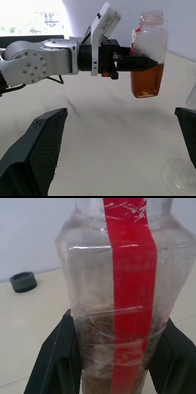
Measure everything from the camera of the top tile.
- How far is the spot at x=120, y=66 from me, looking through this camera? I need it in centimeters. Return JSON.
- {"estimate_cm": 25.2}
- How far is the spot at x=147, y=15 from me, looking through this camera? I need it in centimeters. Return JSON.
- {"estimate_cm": 23.5}
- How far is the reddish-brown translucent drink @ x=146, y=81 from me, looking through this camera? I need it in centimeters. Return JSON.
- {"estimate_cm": 28.3}
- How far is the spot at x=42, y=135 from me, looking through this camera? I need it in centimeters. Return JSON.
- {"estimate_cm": 6.8}
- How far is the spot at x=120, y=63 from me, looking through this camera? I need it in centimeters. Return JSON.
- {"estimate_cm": 24.7}
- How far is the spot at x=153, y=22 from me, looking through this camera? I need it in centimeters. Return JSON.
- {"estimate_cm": 23.4}
